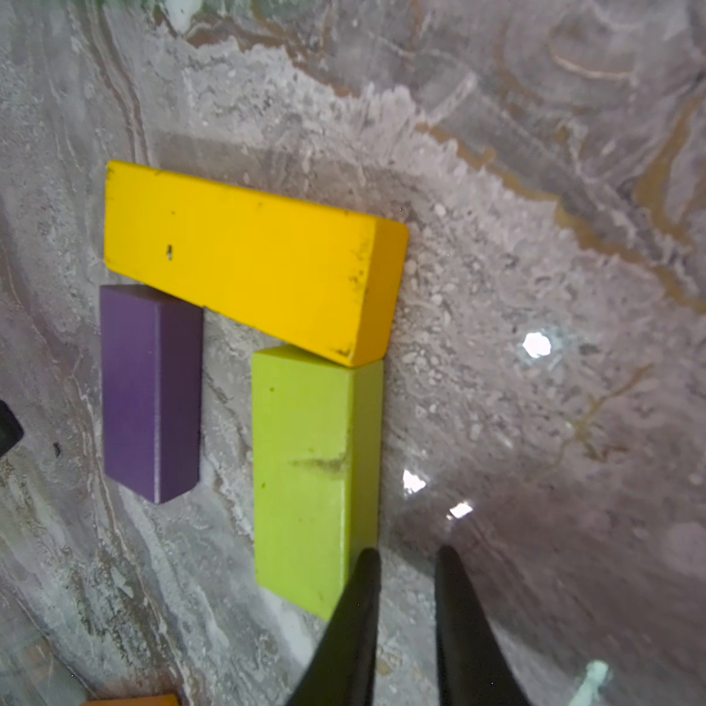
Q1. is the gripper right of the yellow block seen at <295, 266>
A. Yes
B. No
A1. A. Yes

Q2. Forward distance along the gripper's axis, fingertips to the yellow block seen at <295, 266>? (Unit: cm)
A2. 2.2cm

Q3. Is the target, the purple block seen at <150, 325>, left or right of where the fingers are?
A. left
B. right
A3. A. left

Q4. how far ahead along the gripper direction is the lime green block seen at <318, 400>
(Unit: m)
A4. 0.012m

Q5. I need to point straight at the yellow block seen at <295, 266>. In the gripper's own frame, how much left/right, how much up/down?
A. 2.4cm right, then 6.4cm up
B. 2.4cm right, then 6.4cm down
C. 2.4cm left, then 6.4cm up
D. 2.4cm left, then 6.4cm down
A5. C. 2.4cm left, then 6.4cm up

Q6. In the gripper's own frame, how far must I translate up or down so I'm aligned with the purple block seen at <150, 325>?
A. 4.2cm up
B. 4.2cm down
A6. A. 4.2cm up

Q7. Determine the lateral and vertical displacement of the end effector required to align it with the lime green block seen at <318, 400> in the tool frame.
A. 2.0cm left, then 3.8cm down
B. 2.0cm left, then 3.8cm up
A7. B. 2.0cm left, then 3.8cm up

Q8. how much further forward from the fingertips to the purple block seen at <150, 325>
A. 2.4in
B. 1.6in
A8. B. 1.6in

